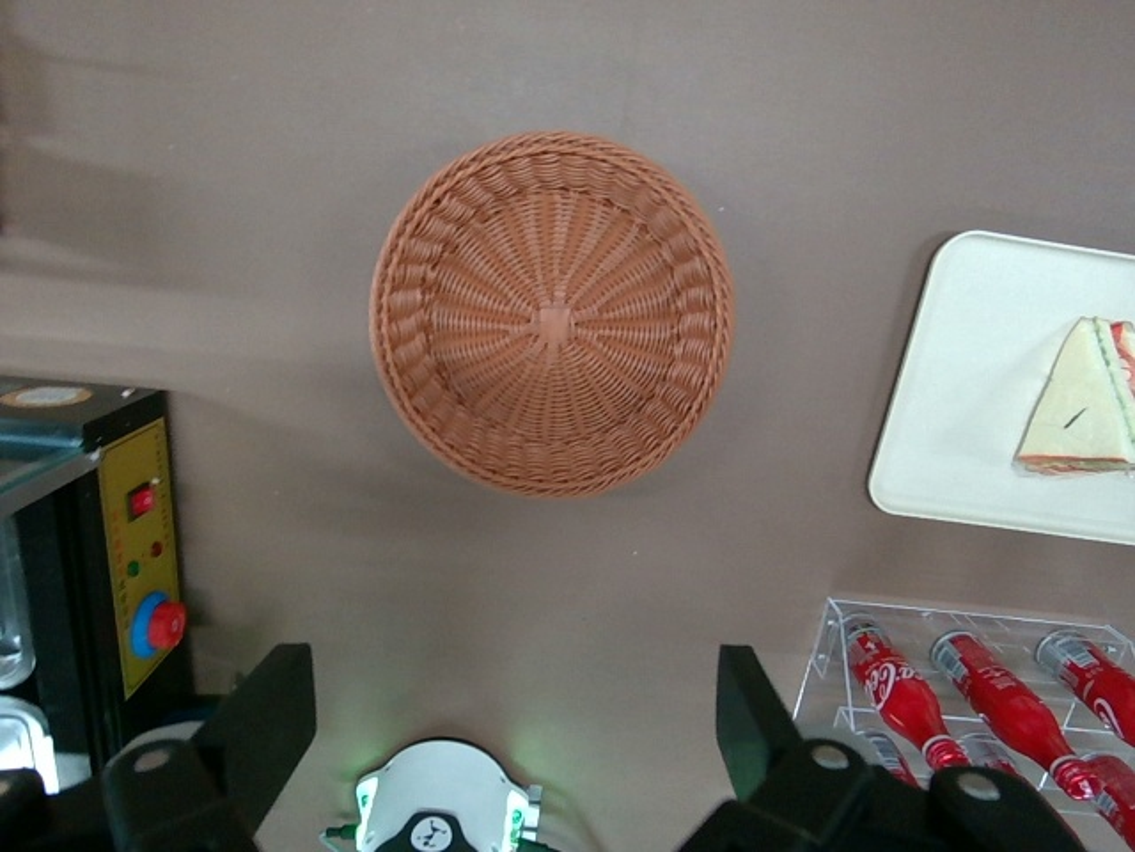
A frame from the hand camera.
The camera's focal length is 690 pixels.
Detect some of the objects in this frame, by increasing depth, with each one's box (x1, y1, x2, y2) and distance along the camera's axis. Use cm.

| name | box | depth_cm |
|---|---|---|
| black toaster oven | [0, 376, 193, 792] | 55.4 |
| sandwich | [1016, 318, 1135, 474] | 58.8 |
| red soda bottle | [842, 614, 968, 770] | 59.0 |
| round wicker basket | [371, 133, 732, 497] | 59.4 |
| red soda bottle | [931, 632, 1100, 801] | 60.9 |
| white rectangular plate | [869, 231, 1135, 545] | 61.0 |
| red soda bottle | [959, 731, 1023, 777] | 64.9 |
| red soda bottle | [1036, 630, 1135, 746] | 67.0 |
| clear plastic bin | [794, 598, 1135, 843] | 73.2 |

